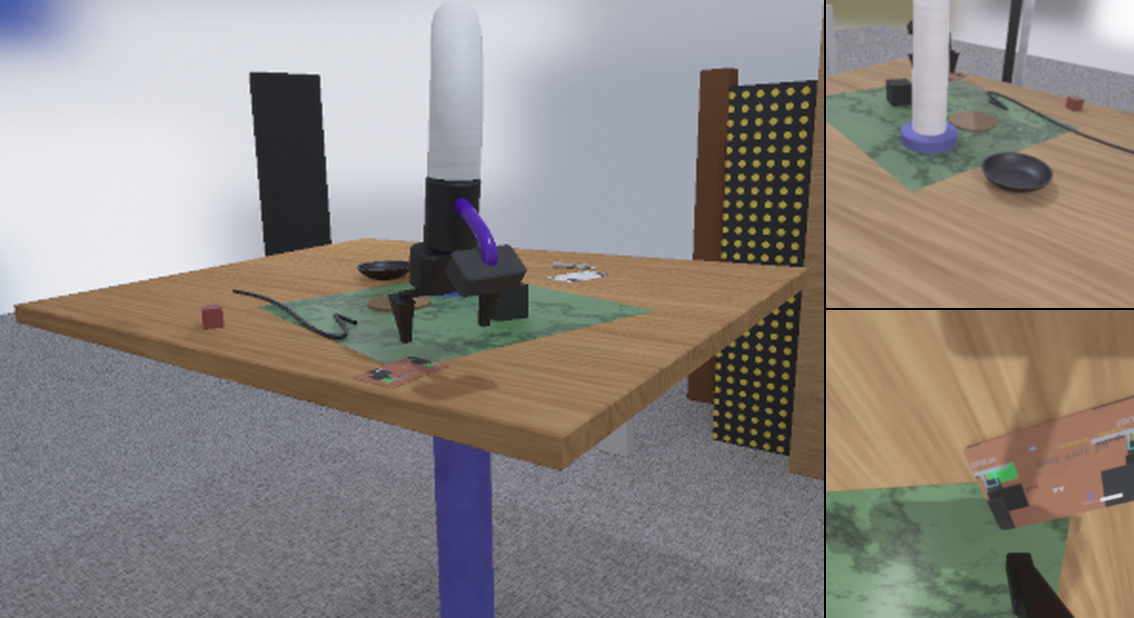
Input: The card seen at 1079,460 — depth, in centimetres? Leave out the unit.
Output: 12.1
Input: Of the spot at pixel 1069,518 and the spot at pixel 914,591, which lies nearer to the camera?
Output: spot at pixel 1069,518
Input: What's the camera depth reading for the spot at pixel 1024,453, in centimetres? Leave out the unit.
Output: 11.8
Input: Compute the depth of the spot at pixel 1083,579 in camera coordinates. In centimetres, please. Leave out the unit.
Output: 17.7
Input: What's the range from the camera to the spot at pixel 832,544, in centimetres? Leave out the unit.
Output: 15.4
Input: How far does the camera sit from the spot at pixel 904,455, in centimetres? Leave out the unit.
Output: 11.9
